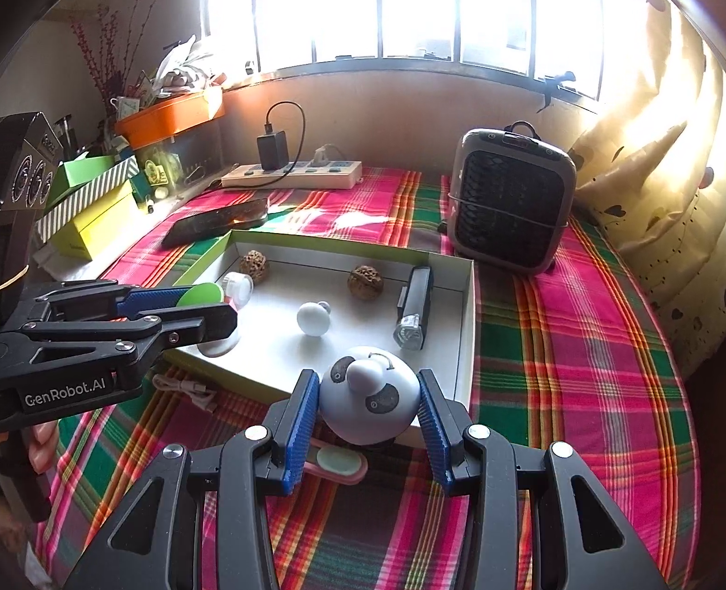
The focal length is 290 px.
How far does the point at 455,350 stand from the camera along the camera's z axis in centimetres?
19.9

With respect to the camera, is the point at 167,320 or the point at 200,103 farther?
the point at 200,103

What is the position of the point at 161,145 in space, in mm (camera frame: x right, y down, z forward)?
(-416, -316, 429)

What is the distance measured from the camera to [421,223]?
339 millimetres

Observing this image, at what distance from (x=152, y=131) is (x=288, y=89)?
295 mm

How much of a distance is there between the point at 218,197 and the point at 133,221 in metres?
0.194

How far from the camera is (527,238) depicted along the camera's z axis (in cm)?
22.9

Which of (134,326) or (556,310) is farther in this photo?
(556,310)

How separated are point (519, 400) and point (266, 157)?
496 millimetres

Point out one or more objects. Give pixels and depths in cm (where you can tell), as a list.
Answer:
- white cable (188, 389)
- grey panda-faced ball (368, 396): 10.2 cm

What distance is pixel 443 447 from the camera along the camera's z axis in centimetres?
7.1

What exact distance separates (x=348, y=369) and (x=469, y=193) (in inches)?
8.11

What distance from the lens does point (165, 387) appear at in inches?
6.82

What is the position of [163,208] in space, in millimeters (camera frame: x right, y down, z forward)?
(-402, -179, 460)

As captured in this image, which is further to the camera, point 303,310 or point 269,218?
point 269,218

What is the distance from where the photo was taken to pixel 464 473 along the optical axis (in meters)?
0.063

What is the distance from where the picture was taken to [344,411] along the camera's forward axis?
10.2cm

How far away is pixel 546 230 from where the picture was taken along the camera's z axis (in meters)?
0.215
